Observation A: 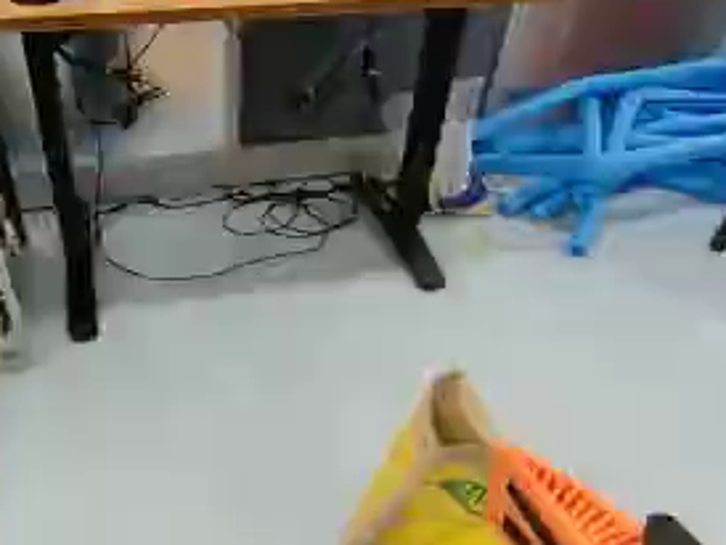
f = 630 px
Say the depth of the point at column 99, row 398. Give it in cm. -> 123 centimetres.
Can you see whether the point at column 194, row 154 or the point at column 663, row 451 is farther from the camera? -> The point at column 194, row 154.
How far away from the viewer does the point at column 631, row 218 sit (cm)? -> 210 centimetres.
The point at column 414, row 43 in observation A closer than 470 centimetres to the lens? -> Yes.
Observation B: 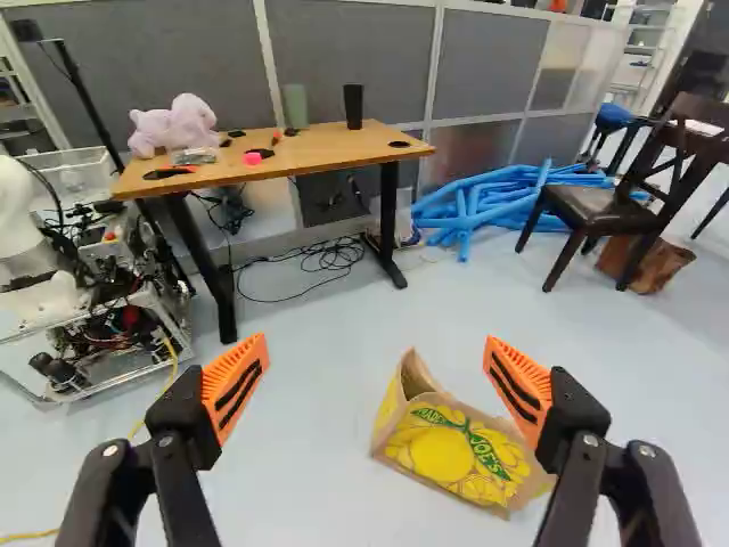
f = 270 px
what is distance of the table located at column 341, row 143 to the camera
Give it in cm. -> 111 centimetres.
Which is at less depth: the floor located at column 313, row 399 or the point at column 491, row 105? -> The floor located at column 313, row 399.
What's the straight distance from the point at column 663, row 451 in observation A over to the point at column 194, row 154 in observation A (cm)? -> 139 centimetres.
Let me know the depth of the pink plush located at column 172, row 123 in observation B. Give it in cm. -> 91 centimetres.
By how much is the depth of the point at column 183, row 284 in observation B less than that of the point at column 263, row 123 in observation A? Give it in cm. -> 60 centimetres.
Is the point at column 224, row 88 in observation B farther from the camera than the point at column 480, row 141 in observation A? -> No.
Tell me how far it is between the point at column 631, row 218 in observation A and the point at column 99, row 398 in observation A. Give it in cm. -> 163 centimetres.
